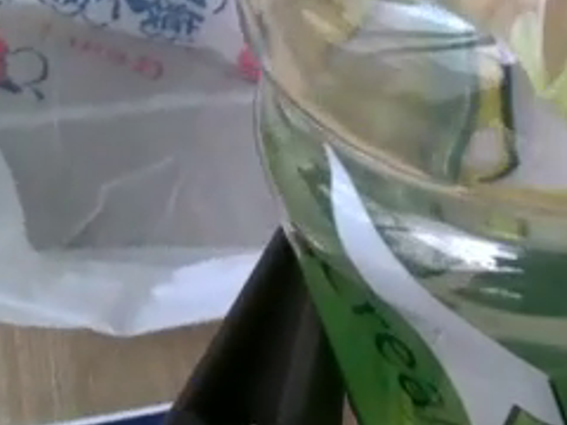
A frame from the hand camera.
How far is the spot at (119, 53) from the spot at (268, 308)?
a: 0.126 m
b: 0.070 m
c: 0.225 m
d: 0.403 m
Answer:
d
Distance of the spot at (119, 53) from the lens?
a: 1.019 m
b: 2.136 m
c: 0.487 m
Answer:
c
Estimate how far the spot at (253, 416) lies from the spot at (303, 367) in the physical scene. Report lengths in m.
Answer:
0.008 m
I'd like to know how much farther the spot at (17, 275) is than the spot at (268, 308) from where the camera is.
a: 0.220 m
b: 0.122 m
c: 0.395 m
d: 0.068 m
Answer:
a
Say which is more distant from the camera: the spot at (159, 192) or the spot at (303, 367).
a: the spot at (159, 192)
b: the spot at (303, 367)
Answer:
a
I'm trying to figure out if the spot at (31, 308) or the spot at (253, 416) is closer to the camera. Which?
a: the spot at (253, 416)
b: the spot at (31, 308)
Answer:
a
